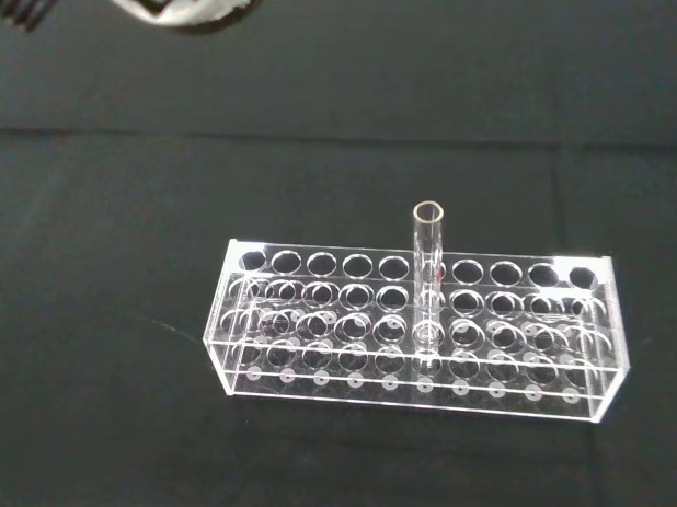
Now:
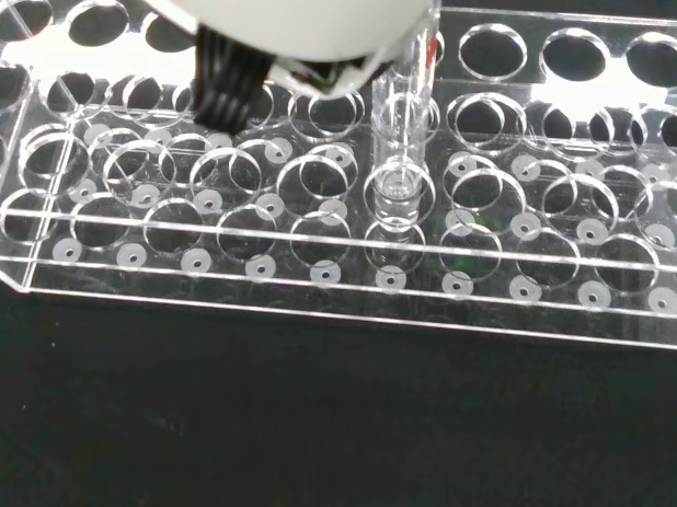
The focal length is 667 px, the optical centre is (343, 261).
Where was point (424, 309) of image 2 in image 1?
[443, 400]
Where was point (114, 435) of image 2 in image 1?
[283, 467]
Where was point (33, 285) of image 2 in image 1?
[235, 390]
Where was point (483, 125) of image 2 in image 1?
[467, 304]
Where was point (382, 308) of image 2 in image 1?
[421, 399]
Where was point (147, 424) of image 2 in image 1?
[300, 461]
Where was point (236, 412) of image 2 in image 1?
[346, 455]
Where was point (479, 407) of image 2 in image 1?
[475, 451]
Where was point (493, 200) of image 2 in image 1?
[475, 340]
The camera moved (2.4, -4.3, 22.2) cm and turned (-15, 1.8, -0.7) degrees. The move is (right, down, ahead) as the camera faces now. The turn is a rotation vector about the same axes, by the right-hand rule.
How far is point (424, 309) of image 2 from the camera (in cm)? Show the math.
Match in image 1: (443, 400)
Lens distortion: small
Without the rotation = (443, 400) rotated by (15, -1.8, 0.7) degrees = (419, 224)
Disparity in y = 224 − 309 = -85 px
Pixels from centre = 224 − 261 = -37 px
Depth = (focal length × move down − pixels from centre × move ahead) ÷ disparity = (667 × (-4.3) − (-37) × 22.2) ÷ (-85) = (-2868.1 − (-821.4)) ÷ (-85) = -2046.7 ÷ (-85) = 24.1 cm
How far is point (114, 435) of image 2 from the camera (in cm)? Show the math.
Match in image 1: (283, 467)
Lens distortion: small
Without the rotation = (283, 467) rotated by (15, -1.8, 0.7) degrees = (263, 286)
Disparity in x = 263 − 114 = 149 px
Pixels from centre = 263 − 343 = -80 px
Depth = (focal length × move right − pixels from centre × move ahead) ÷ disparity = (667 × 2.4 − (-80) × 22.2) ÷ 149 = (1600.8 − (-1776)) ÷ 149 = 3376.8 ÷ 149 = 22.7 cm
